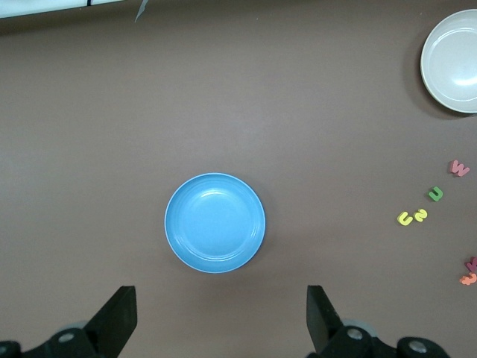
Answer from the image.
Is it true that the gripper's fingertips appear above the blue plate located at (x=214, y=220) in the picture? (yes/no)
No

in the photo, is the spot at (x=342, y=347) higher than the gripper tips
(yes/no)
No

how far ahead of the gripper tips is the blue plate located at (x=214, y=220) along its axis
415 mm

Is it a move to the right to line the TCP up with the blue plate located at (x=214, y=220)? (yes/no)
No

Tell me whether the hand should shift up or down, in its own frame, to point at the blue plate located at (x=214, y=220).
Down

